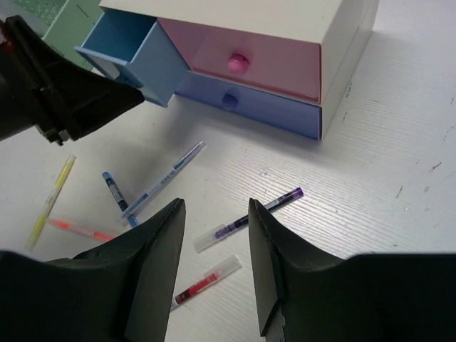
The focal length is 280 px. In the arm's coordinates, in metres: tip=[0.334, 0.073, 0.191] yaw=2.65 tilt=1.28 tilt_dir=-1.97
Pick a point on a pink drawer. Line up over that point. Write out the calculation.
Pink drawer: pixel (274, 64)
Going straight down, the gripper lands at: (270, 247)
Error right in the picture ≈ 0.031 m
Error up in the picture ≈ 0.128 m
Picture right, in the arm's axes = (cos(yaw), sin(yaw)) = (cos(2.65), sin(2.65)) = (-0.882, 0.472)
Picture up, in the arm's axes = (-sin(yaw), cos(yaw)) = (-0.472, -0.882)
Move = error right × picture right + error up × picture up = 0.031 × (-0.882, 0.472) + 0.128 × (-0.472, -0.882) = (-0.088, -0.098) m
Target = tip + move = (0.334, 0.073) + (-0.088, -0.098) = (0.246, -0.025) m
Distance to move = √((-0.088)² + (-0.098)²) = 0.132 m
Lined up before moving (within 0.02 m)? 0.132 ≥ 0.02, so no
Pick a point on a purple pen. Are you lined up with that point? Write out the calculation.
Purple pen: pixel (211, 238)
Going straight down, the gripper lands at: (270, 247)
Error right in the picture ≈ -0.069 m
Error up in the picture ≈ 0.013 m
Picture right, in the arm's axes = (cos(yaw), sin(yaw)) = (cos(2.65), sin(2.65)) = (-0.882, 0.472)
Picture up, in the arm's axes = (-sin(yaw), cos(yaw)) = (-0.472, -0.882)
Move = error right × picture right + error up × picture up = -0.069 × (-0.882, 0.472) + 0.013 × (-0.472, -0.882) = (0.055, -0.044) m
Target = tip + move = (0.334, 0.073) + (0.055, -0.044) = (0.389, 0.029) m
Distance to move = √(0.055² + (-0.044)²) = 0.070 m
Lined up (within 0.02 m)? 0.070 ≥ 0.02, so no
